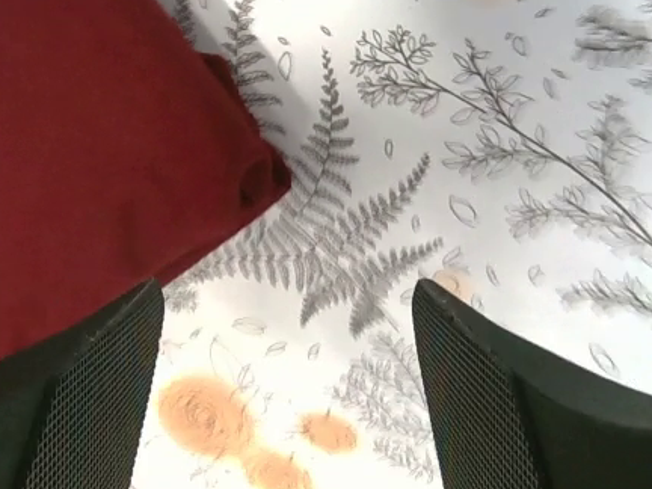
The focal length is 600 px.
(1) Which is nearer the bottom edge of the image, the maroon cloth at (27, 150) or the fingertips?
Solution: the fingertips
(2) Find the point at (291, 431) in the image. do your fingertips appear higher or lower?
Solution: higher
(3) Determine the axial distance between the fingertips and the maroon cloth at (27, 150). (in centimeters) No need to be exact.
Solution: 7 cm
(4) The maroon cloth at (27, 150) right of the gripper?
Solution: no
